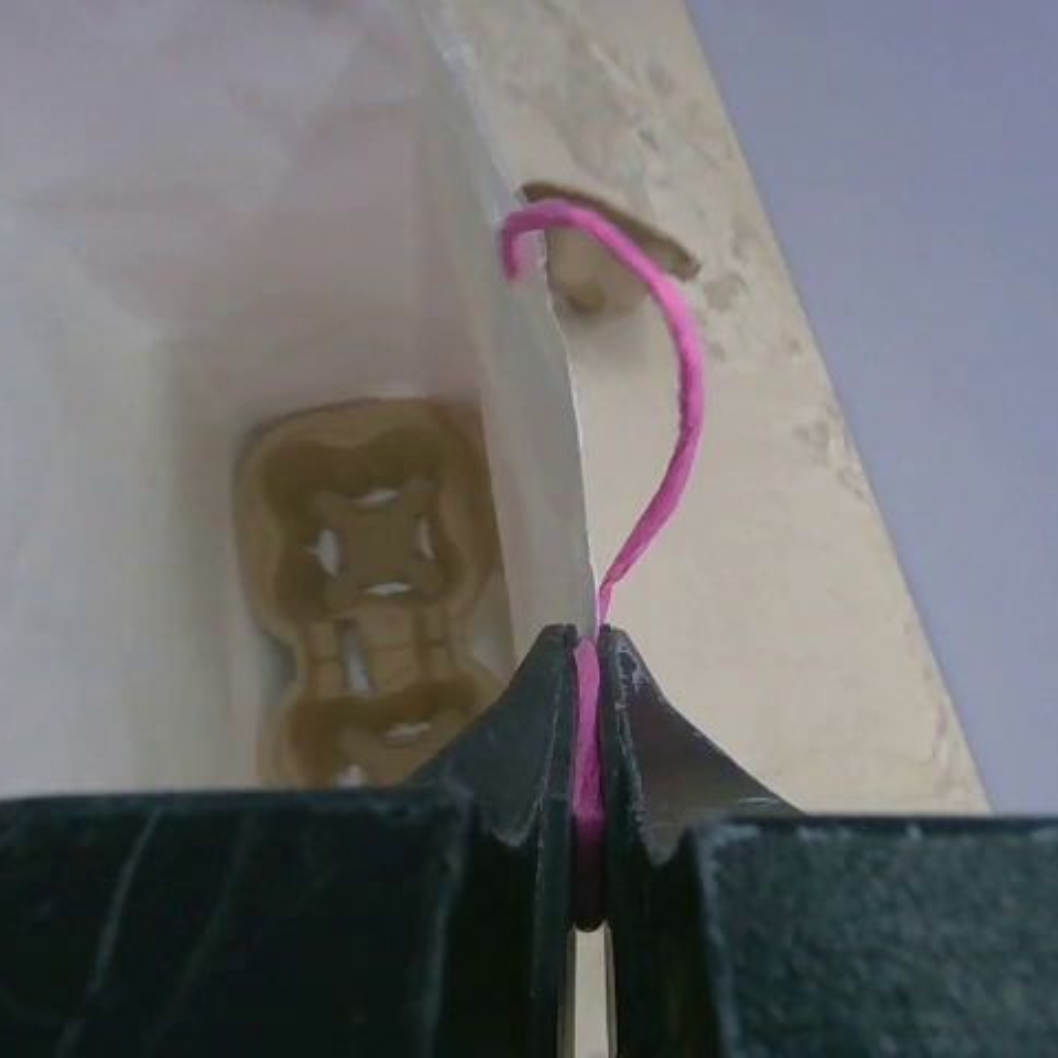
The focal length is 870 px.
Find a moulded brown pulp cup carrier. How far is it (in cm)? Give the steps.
Position in the image: (366, 519)
Endpoints: (253, 604), (488, 581)
Apparent size = sqrt((488 - 253)**2 + (604 - 581)**2) = 236 px
Actual size ~ 9.6 cm
Distance from the camera = focal length * actual size / apparent size = 870 * 9.6 / 236 = 35.4 cm
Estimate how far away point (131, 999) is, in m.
0.03
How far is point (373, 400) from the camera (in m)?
0.38
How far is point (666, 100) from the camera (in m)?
0.65
